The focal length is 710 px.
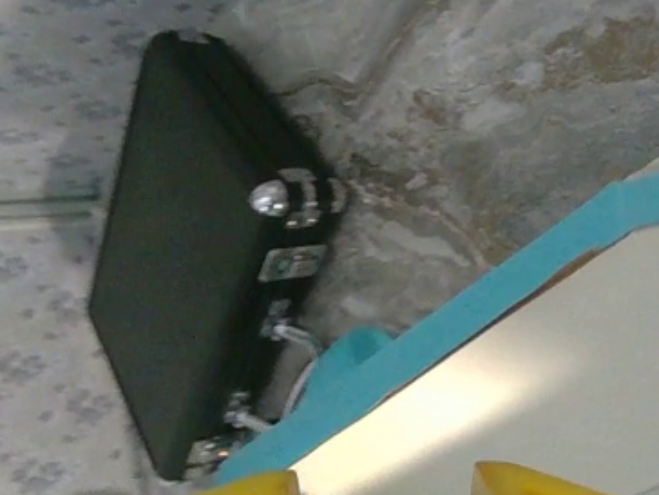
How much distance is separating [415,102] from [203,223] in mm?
163

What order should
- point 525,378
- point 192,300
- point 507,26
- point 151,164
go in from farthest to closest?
point 151,164, point 192,300, point 507,26, point 525,378

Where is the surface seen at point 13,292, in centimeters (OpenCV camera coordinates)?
(-35.2, 5.0, 81.4)

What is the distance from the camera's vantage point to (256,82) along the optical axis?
0.510 meters

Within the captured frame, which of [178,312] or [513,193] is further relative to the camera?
[178,312]

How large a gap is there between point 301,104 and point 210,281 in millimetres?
134

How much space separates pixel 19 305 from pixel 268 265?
0.490m

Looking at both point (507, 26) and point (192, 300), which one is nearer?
point (507, 26)

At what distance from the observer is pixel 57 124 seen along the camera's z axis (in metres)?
0.709

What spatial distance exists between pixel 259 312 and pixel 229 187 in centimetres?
8.6

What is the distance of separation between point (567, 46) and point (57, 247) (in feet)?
2.300

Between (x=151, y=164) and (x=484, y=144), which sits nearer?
(x=484, y=144)

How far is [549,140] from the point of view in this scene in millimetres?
323

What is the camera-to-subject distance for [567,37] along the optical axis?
31.0 centimetres

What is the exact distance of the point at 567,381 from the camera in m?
0.219

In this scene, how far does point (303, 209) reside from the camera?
0.422 metres

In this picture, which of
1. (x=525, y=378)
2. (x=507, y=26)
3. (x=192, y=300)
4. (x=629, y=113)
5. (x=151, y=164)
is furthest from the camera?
(x=151, y=164)

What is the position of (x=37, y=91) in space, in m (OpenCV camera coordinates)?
(-0.261, -0.140, 0.648)

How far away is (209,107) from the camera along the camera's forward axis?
1.512 feet

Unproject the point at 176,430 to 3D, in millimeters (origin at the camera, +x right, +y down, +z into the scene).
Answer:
(-112, 135, 532)

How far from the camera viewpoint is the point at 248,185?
0.418m

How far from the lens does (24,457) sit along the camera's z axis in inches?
29.99

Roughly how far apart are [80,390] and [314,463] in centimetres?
62.1
